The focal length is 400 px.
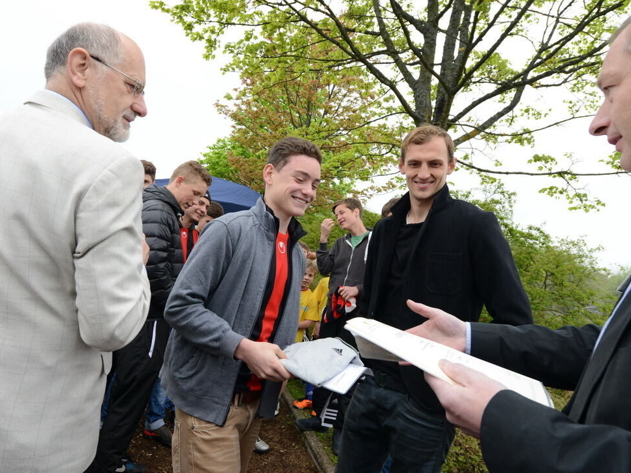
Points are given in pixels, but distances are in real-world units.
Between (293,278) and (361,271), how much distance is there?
2783mm

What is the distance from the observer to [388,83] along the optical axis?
6.29 meters

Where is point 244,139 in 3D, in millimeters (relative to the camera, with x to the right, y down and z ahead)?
(-3526, -4789, 19892)

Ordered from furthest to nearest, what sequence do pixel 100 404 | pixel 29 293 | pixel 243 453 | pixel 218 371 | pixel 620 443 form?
pixel 243 453, pixel 218 371, pixel 100 404, pixel 29 293, pixel 620 443

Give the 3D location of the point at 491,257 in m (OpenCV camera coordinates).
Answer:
(0.94, 0.11, 2.15)

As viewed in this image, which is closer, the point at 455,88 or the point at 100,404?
the point at 100,404

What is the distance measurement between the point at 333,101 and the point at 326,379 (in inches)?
642

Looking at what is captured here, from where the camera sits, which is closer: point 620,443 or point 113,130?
point 620,443

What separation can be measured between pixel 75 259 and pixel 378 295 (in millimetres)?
1708

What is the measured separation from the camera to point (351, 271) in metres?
5.17

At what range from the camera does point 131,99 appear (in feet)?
5.72

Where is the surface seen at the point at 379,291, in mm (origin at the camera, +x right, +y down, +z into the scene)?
(405, 347, 2543)

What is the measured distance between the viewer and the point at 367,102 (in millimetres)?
16180

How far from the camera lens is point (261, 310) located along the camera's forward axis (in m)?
2.23

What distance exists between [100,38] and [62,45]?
0.49 ft

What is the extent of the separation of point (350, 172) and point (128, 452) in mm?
8238

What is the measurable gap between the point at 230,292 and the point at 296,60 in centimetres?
553

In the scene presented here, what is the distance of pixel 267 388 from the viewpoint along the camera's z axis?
2.24 metres

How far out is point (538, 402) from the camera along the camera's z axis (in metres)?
0.96

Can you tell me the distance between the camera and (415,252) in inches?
93.6

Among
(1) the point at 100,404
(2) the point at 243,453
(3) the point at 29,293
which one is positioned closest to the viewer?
(3) the point at 29,293

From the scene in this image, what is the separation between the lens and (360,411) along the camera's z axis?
2431 mm

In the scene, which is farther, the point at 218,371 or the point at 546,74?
the point at 546,74
